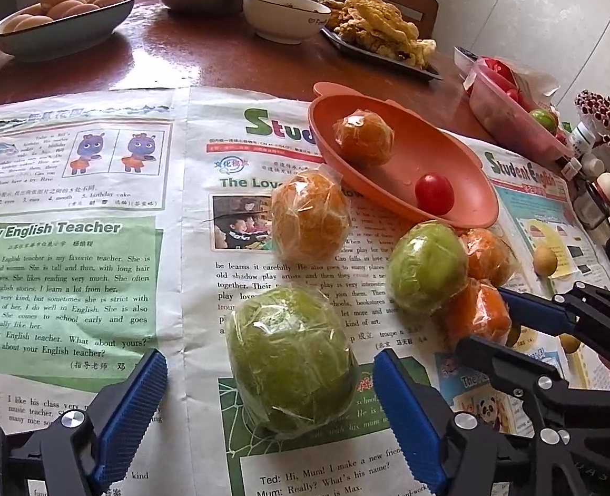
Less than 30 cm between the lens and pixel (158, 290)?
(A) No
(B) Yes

(B) Yes

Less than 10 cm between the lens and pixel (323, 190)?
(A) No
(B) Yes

(A) No

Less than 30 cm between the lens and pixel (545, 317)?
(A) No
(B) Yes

(B) Yes

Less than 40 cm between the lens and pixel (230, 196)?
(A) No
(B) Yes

(B) Yes

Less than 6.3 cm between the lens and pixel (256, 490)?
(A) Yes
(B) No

(B) No

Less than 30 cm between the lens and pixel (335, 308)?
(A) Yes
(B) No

(A) Yes

